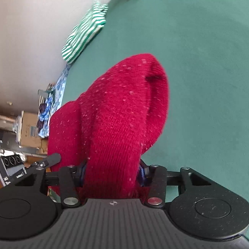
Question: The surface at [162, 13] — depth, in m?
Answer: 0.181

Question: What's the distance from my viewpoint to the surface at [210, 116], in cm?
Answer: 11.3

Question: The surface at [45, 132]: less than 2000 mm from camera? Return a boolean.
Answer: True

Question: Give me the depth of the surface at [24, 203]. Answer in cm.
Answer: 4.4

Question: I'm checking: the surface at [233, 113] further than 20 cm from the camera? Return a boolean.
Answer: False

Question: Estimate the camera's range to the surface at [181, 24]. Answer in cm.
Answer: 14.9

